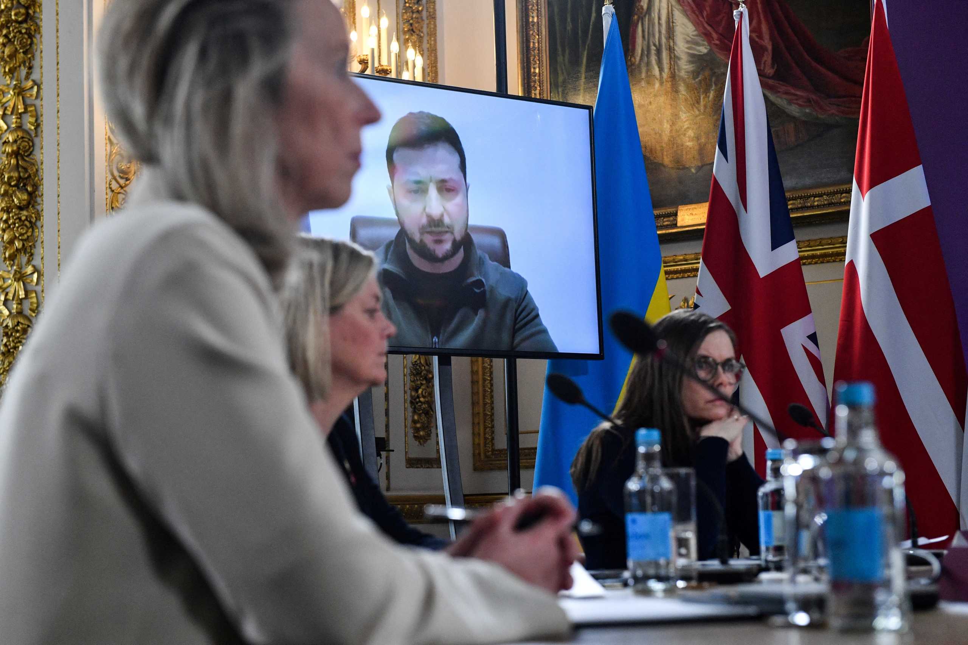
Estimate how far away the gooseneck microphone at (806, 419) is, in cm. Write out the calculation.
Opposite edges: (788, 406), (830, 435)
Physical span across the line of sight ~ 11.0 cm
Apparent span = sqrt((830 - 788)**2 + (435 - 406)**2) = 51 px
Focal length ~ 990 px
Distance from the camera = focal length * physical span / apparent span = 990 * 11.0 / 51 = 213.5 cm
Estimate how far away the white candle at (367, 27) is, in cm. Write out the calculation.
Opposite edges: (366, 2), (366, 54)
Physical span across the line of sight ~ 24.4 cm
Apparent span = 54 - 2 = 52 px
Distance from the camera = focal length * physical span / apparent span = 990 * 24.4 / 52 = 464.5 cm
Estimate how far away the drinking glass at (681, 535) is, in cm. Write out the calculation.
Opposite edges: (678, 467), (693, 584)
Physical span across the line of sight ~ 20.8 cm
Apparent span = sqrt((693 - 678)**2 + (584 - 467)**2) = 118 px
Distance from the camera = focal length * physical span / apparent span = 990 * 20.8 / 118 = 174.5 cm
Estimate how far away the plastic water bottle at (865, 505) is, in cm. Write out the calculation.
Opposite edges: (858, 381), (868, 631)
Physical span across the line of sight ~ 25.1 cm
Apparent span = sqrt((868 - 858)**2 + (631 - 381)**2) = 250 px
Distance from the camera = focal length * physical span / apparent span = 990 * 25.1 / 250 = 99.4 cm
